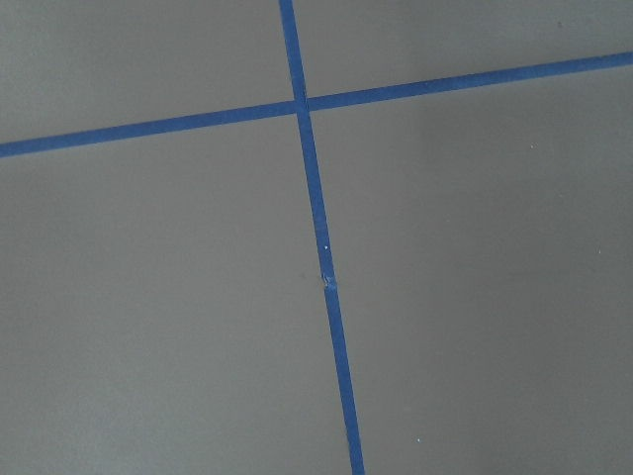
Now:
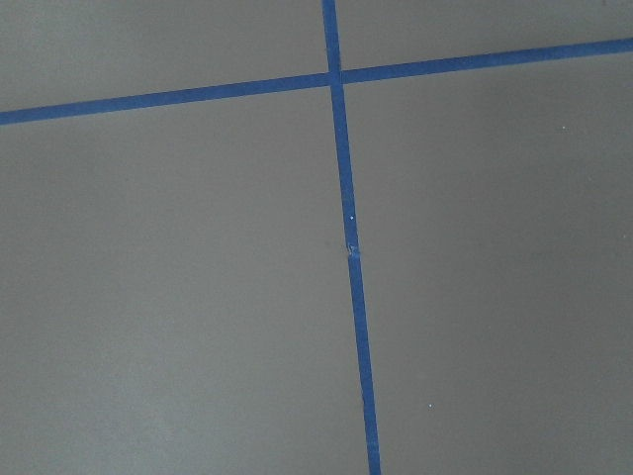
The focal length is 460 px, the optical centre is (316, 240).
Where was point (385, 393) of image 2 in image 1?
[371, 430]
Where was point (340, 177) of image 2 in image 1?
[312, 206]
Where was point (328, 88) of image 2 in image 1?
[295, 116]
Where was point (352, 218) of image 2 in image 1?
[326, 247]
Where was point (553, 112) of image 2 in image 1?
[520, 132]
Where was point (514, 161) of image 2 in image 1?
[486, 182]
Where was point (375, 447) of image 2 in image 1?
out of view
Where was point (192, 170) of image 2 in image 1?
[154, 206]
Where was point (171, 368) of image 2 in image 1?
[139, 422]
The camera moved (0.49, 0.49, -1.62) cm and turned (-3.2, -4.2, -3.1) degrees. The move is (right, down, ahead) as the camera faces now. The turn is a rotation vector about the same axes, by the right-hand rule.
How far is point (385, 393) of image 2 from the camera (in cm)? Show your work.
In image 1: (371, 430)
Lens distortion: small
Corrected for the turn = (371, 430) rotated by (3.2, 4.2, 3.1) degrees = (394, 406)
Parallax in y = 406 - 393 = 13 px
Pixels from centre = 406 - 240 = 166 px
Depth = (focal length × move down - pixels from centre × move ahead) / parallax = (460 × 0.49 - 166 × (-1.62)) / 13 = (225.4 - (-268.92)) / 13 = 494.32 / 13 = 38.0 cm
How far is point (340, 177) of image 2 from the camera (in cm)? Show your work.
In image 1: (312, 206)
Lens distortion: small
Corrected for the turn = (312, 206) rotated by (3.2, 4.2, 3.1) degrees = (348, 181)
Parallax in x = 348 - 340 = 8 px, too small to triangulate
Depth ≈ 36.2 cm
